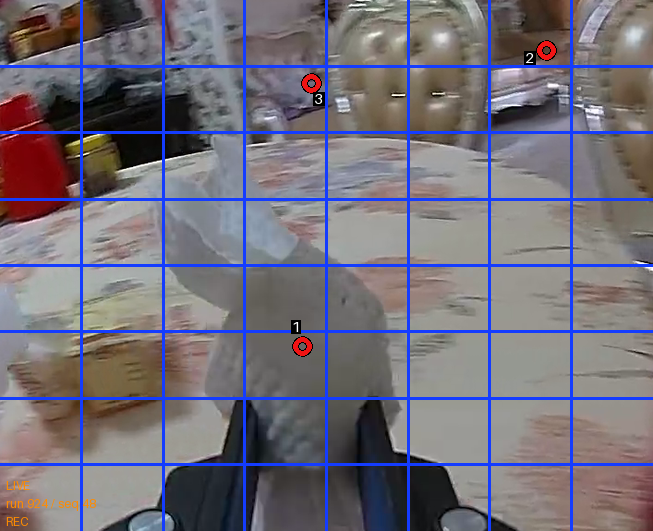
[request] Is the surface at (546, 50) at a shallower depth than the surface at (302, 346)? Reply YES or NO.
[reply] NO
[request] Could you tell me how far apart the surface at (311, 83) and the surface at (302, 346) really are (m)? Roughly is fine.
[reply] 3.6 meters
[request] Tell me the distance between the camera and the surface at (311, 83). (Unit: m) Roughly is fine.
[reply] 3.5 meters
